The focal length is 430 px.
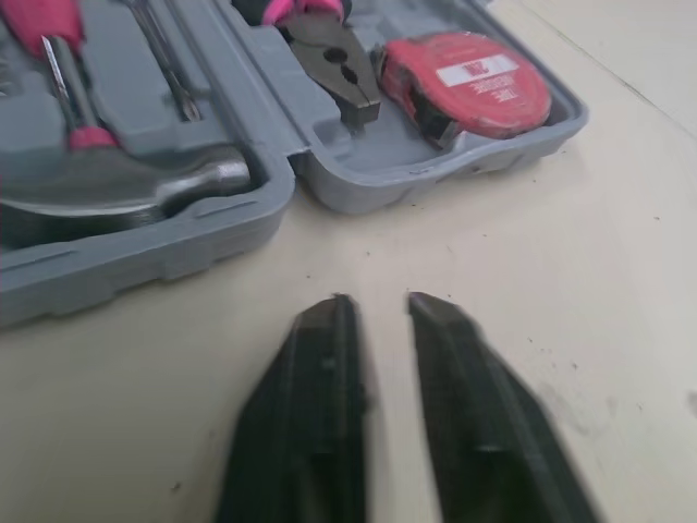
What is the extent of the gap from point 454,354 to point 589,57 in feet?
0.819

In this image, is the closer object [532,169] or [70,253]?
[70,253]

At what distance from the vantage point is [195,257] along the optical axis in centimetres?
11.4

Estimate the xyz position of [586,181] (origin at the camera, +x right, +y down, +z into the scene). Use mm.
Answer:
(101, -36, 182)

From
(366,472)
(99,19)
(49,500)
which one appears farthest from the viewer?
(99,19)

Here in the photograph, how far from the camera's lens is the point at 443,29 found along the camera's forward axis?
201 mm

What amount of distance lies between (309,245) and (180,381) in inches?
2.11

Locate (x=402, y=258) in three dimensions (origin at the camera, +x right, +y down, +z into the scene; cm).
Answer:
(1.7, -0.2, 14.0)

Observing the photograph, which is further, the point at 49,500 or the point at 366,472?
the point at 49,500

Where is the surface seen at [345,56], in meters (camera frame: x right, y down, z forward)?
(-0.002, -0.080, 0.164)

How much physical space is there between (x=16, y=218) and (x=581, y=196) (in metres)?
0.190

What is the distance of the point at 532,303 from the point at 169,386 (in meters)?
0.112

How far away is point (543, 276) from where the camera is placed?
0.488ft

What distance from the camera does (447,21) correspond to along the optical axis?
0.671 ft

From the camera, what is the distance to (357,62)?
162 millimetres

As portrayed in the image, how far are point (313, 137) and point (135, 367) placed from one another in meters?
0.082

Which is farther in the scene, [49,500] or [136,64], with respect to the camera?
[136,64]

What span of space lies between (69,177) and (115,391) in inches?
2.23

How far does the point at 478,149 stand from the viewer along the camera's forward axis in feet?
0.485

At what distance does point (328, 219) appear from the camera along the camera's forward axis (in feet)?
0.461

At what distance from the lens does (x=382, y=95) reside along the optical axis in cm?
16.9

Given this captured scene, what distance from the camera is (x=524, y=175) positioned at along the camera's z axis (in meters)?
0.175

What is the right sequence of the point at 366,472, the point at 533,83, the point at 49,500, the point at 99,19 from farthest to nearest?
the point at 533,83, the point at 99,19, the point at 49,500, the point at 366,472
